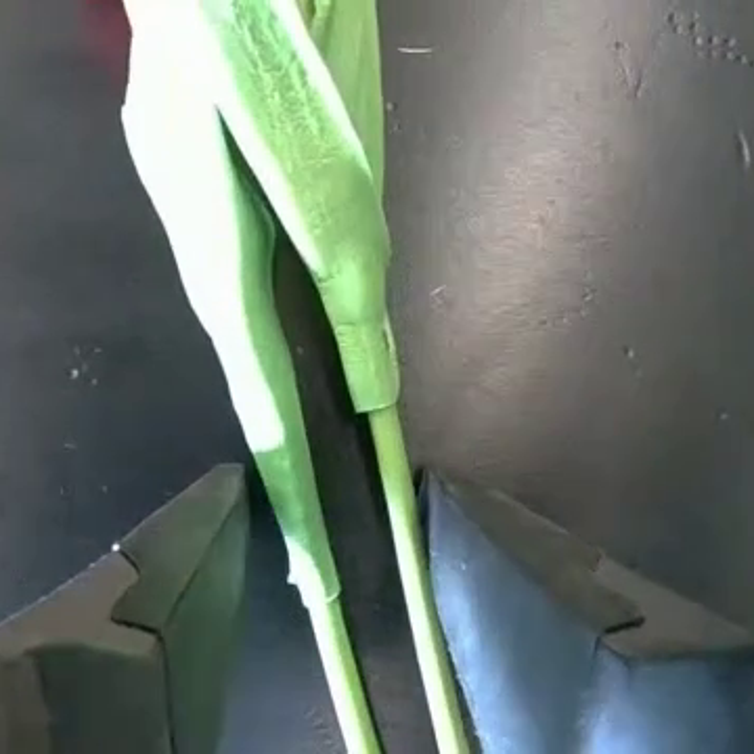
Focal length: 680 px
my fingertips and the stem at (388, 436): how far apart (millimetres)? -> My estimate: 16 millimetres.
